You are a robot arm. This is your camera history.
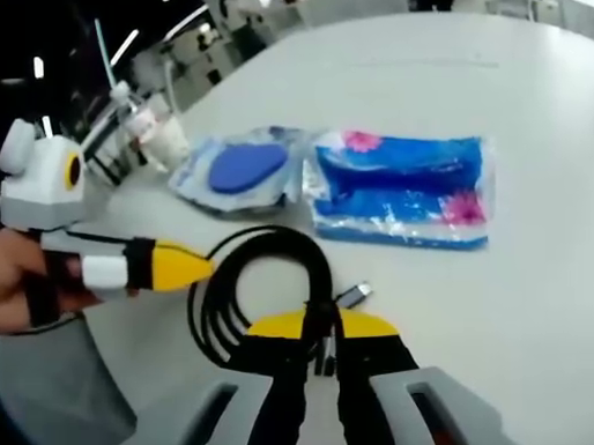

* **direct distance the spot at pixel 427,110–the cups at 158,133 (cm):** 32.8
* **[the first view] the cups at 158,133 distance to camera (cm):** 27.1
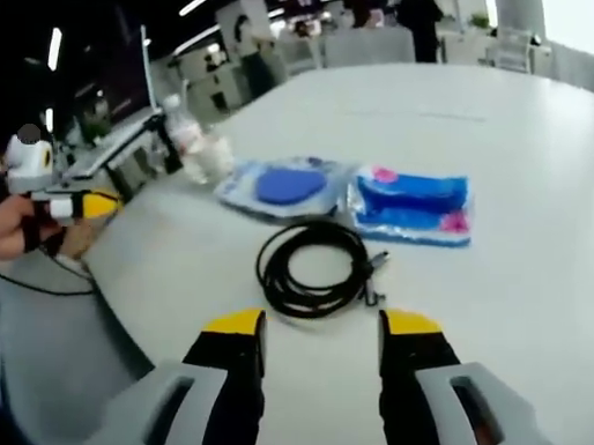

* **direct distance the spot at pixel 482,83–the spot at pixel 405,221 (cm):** 64.4
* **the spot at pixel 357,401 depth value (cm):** 13.9
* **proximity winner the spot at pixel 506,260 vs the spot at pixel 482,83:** spot at pixel 506,260
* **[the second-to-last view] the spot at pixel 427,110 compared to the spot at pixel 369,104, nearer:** spot at pixel 427,110
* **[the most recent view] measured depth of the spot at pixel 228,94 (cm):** 378.7
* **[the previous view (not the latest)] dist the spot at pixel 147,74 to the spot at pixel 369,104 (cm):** 515.0
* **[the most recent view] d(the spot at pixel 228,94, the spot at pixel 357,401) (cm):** 453.5
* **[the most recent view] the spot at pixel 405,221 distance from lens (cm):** 23.6
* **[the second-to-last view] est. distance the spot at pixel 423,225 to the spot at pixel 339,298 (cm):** 7.2
